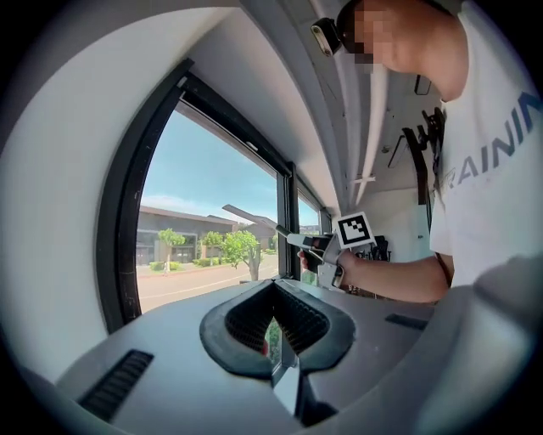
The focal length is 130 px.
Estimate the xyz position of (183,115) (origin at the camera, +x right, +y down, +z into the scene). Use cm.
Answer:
(-35.5, -40.8, 37.4)

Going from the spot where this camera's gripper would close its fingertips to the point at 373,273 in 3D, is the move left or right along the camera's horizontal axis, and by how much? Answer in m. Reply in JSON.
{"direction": "right", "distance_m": 0.205}

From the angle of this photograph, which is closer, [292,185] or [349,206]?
[292,185]

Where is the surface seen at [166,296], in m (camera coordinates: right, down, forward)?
(-0.332, 0.251, 0.298)

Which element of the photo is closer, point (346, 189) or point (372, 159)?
point (372, 159)

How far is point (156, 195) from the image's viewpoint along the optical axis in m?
0.32

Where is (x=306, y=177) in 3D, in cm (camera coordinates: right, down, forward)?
(35.2, -40.2, 125.2)

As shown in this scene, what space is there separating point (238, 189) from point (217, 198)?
5.36 inches

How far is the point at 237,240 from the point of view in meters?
0.61

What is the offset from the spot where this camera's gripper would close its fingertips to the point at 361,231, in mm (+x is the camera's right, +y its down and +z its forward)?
(162, -25, 104)

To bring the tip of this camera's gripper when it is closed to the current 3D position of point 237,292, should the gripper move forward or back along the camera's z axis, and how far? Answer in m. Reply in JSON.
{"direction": "back", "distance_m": 0.028}

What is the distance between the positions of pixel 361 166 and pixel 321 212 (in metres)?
1.07

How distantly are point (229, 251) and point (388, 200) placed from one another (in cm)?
458.8

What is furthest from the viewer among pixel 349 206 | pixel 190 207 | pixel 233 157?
pixel 349 206

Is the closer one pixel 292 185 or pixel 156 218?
pixel 156 218

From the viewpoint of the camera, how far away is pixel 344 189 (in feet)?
6.96

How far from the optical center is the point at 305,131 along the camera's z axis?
66.3 centimetres

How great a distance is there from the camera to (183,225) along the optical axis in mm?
402

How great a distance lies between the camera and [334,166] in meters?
1.42

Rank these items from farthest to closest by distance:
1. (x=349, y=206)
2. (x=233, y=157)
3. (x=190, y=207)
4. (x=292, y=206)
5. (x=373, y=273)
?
(x=349, y=206), (x=292, y=206), (x=233, y=157), (x=190, y=207), (x=373, y=273)

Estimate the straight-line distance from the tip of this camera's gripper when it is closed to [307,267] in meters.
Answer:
0.24

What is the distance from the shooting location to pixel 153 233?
0.990ft

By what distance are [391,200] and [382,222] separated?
755 mm

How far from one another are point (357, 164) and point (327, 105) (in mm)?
901

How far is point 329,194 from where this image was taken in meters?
1.75

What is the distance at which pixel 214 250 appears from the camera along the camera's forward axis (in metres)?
0.50

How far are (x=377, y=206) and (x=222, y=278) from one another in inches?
173.60
